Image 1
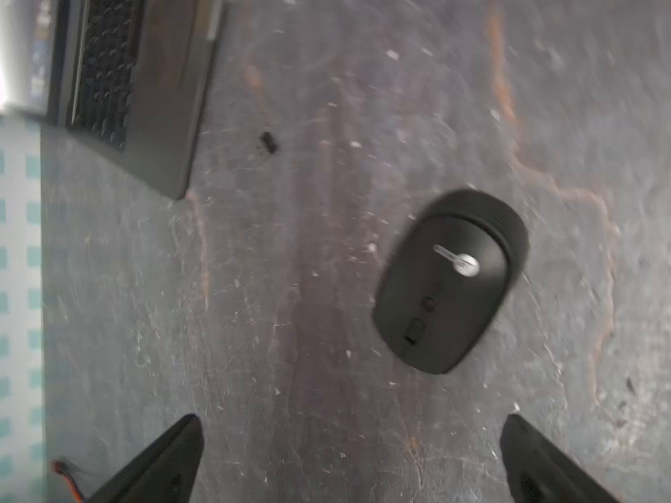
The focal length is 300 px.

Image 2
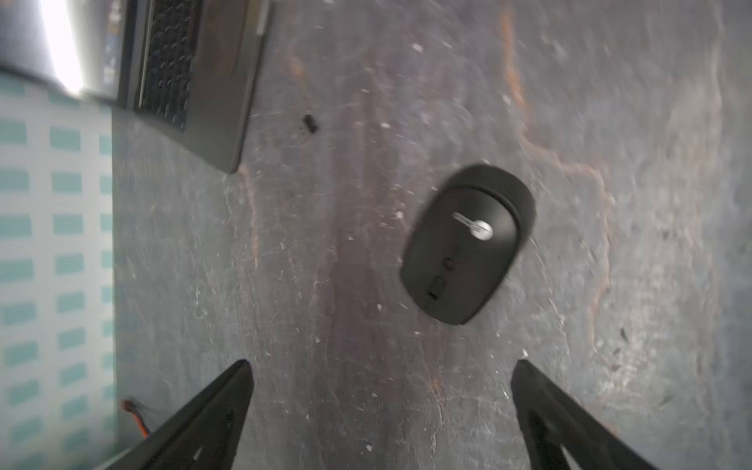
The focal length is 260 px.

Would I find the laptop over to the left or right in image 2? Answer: left
